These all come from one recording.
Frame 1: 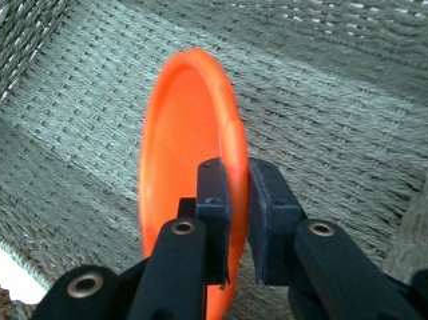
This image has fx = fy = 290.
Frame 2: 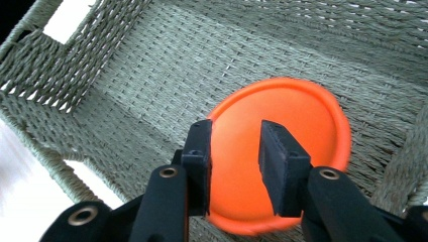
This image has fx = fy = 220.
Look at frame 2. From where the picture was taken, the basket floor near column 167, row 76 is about 0.296 m away.
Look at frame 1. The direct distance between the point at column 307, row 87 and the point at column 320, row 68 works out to 0.018 m.
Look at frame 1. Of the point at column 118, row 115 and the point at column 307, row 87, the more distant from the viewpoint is the point at column 118, row 115.
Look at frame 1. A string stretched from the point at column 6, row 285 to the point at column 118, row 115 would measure 0.184 m.
